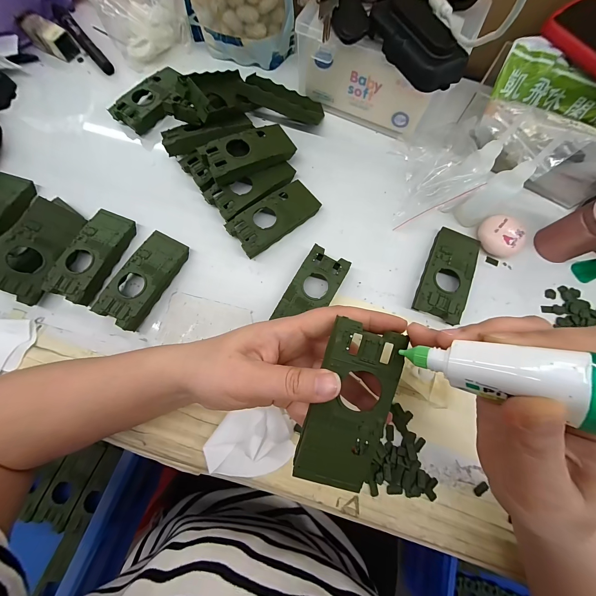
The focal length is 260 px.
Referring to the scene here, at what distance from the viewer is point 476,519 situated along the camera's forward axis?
0.236 m

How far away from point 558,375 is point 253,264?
0.840ft

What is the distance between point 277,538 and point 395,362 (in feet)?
0.739

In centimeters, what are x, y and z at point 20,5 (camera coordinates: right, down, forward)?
(-35.8, -37.7, 33.8)

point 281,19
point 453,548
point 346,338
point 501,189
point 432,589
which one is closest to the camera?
point 346,338

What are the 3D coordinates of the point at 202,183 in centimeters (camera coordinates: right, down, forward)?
(-11.0, -13.2, 30.2)

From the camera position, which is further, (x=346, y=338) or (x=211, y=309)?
(x=211, y=309)

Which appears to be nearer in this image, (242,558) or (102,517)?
(242,558)

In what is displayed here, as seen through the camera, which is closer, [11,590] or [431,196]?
[11,590]

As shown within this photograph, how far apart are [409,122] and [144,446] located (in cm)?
45.6

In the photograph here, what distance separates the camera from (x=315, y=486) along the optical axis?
244mm

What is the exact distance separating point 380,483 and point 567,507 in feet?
0.500

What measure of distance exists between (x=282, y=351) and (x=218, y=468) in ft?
0.494

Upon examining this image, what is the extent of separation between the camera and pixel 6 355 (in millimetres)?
264

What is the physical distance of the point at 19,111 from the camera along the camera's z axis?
0.350 m

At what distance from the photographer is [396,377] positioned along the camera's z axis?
0.530 feet

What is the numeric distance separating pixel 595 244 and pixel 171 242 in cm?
44.0

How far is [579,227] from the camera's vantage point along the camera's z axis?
10.33 inches

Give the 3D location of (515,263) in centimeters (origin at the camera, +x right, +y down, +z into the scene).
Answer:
(24.8, -3.9, 29.9)

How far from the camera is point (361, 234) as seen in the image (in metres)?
0.308

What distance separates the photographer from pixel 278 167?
1.029ft

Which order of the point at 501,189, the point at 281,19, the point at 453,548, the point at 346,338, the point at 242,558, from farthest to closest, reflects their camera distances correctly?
the point at 281,19 > the point at 501,189 > the point at 453,548 > the point at 242,558 > the point at 346,338

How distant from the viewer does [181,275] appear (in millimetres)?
294
